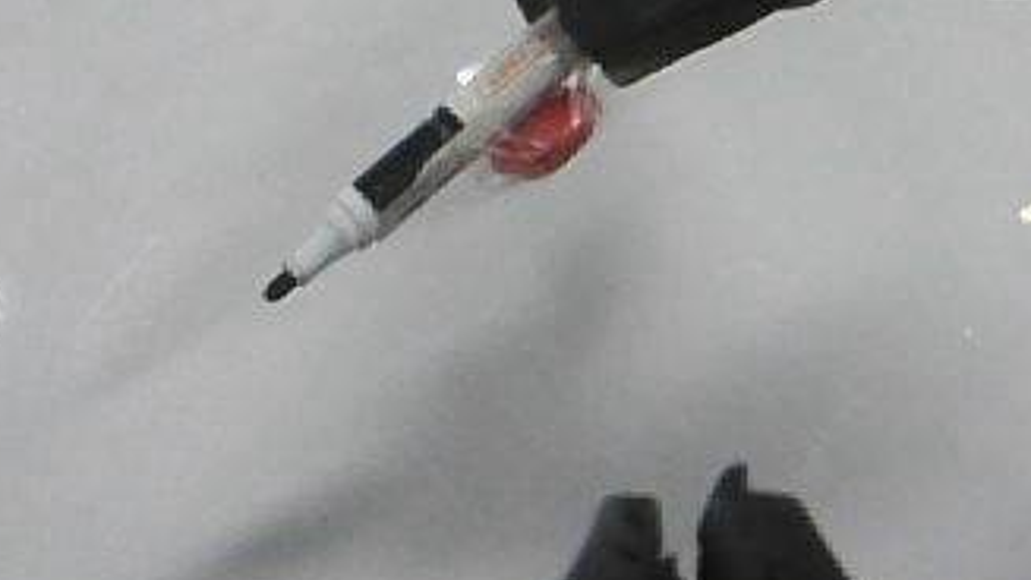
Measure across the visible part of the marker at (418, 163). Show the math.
Real size ~ 9.0 cm
Endpoints: (266, 297), (564, 35)
Size in pixels = sqrt((564 - 266)**2 + (297 - 35)**2) = 397 px
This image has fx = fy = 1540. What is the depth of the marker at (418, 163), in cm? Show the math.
Depth = focal length * real size / size in pixels = 1540 * 9.0 / 397 = 34.9 cm
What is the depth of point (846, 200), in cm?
57.1
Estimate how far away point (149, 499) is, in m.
0.394
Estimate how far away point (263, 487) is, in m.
0.413
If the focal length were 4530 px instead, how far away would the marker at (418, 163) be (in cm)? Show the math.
Depth = focal length * real size / size in pixels = 4530 * 9.0 / 397 = 102.7 cm
